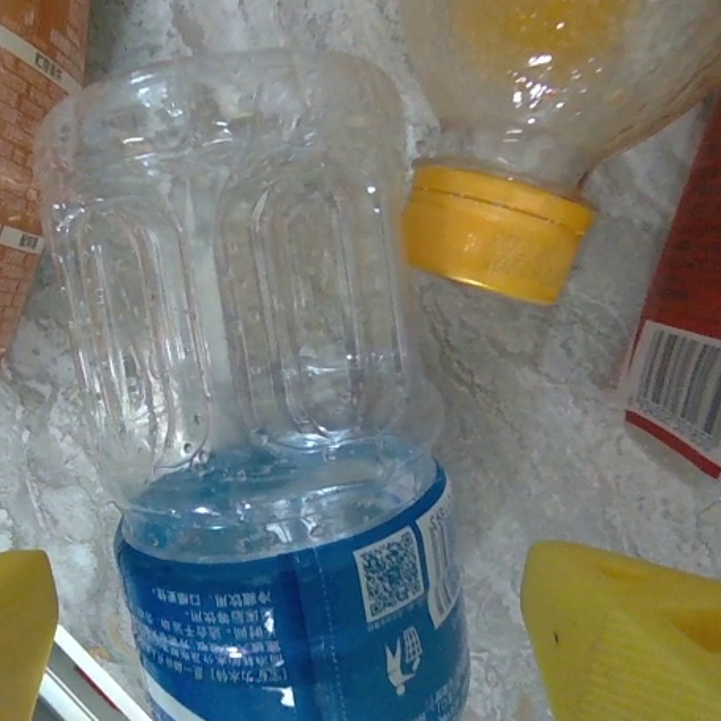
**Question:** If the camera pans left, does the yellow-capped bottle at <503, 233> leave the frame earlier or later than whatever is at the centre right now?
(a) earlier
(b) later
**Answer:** (a)

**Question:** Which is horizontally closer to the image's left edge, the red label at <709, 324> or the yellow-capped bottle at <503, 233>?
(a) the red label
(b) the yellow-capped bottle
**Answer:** (b)

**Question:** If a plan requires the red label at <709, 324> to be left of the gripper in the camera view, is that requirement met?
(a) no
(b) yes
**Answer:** (a)

